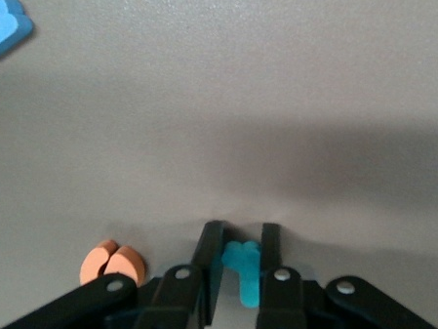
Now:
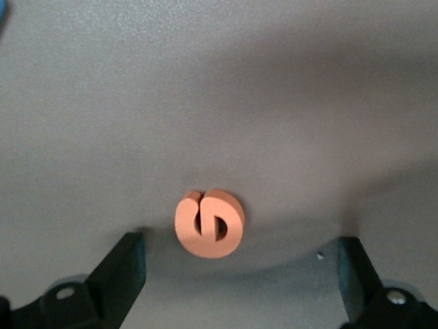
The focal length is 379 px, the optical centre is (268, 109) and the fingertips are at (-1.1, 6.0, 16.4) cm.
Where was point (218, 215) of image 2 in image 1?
[121, 271]
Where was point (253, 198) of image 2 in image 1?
[155, 264]
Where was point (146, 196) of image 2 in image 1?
[71, 229]
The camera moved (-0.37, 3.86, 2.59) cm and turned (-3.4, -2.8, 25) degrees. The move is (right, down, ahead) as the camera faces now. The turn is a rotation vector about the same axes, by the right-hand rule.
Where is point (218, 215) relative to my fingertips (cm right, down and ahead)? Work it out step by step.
In image 1: (121, 271)
Lens distortion: small
Corrected for the turn = (121, 271) rotated by (3.4, 2.8, -25) degrees = (219, 285)
Parallax in y = 285 - 215 = 70 px
Pixels from centre = 285 - 109 = 176 px
Depth = (focal length × move down - pixels from centre × move ahead) / parallax = (379 × 3.86 - 176 × 2.59) / 70 = (1462.94 - 455.84) / 70 = 1007.1 / 70 = 14.4 cm
Right of the camera = (x - centre x) × depth / focal length = (218 - 268) × 14.4 / 379 = -1.9 cm
Down from the camera = (y - centre y) × depth / focal length = (215 - 109) × 14.4 / 379 = 4.0 cm
From the fingertips = (right, down, depth) - fingertips = (-1.9, 4.0, 14.4) - (-1.1, 6.0, 16.4) = (-0.8, -2.0, -2.0) cm
If I closed now, would that point be between the fingertips? no
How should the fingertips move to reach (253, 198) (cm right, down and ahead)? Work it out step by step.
In image 1: (155, 264)
Lens distortion: small
Corrected for the turn = (155, 264) rotated by (3.4, 2.8, -25) degrees = (245, 266)
Parallax in y = 266 - 198 = 68 px
Pixels from centre = 266 - 109 = 157 px
Depth = (focal length × move down - pixels from centre × move ahead) / parallax = (379 × 3.86 - 157 × 2.59) / 68 = (1462.94 - 406.63) / 68 = 1056.31 / 68 = 15.5 cm
Right of the camera = (x - centre x) × depth / focal length = (253 - 268) × 15.5 / 379 = -0.6 cm
Down from the camera = (y - centre y) × depth / focal length = (198 - 109) × 15.5 / 379 = 3.6 cm
From the fingertips = (right, down, depth) - fingertips = (-0.6, 3.6, 15.5) - (-1.1, 6.0, 16.4) = (0.5, -2.4, -0.9) cm
If I closed now, would that point be between the fingertips? no
